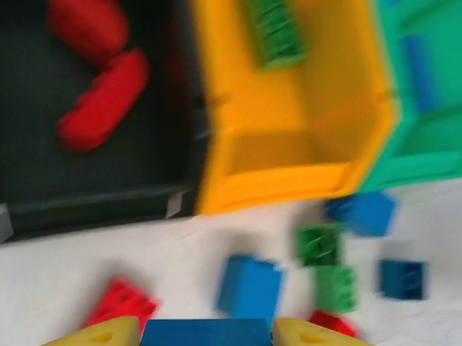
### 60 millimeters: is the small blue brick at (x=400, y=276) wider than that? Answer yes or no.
No

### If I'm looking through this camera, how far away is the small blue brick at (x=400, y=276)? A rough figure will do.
~318 millimeters

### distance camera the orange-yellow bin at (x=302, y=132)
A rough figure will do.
~311 millimeters

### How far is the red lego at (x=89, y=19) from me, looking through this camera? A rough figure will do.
~233 millimeters

